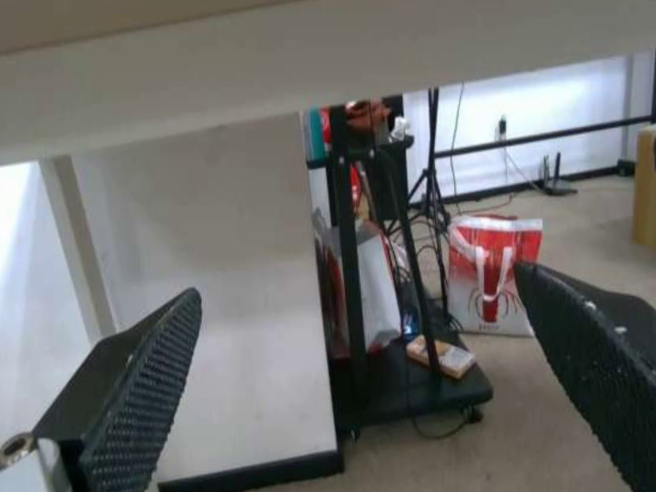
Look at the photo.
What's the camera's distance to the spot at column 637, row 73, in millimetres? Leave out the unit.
2874
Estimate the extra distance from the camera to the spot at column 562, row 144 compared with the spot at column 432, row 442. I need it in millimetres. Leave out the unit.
1980
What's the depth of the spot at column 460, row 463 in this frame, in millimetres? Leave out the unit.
933
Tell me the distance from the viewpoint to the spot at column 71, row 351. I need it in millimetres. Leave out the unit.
853
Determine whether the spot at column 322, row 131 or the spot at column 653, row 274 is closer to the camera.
spot at column 322, row 131
